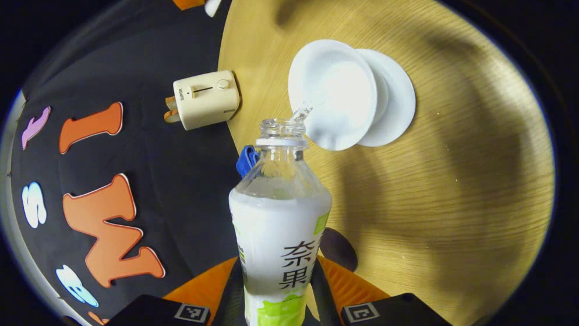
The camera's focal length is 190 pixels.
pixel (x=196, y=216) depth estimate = 0.507 meters.
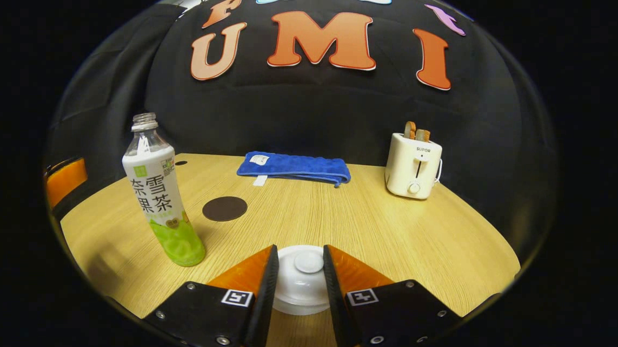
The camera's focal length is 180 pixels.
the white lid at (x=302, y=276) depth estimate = 0.114 meters.
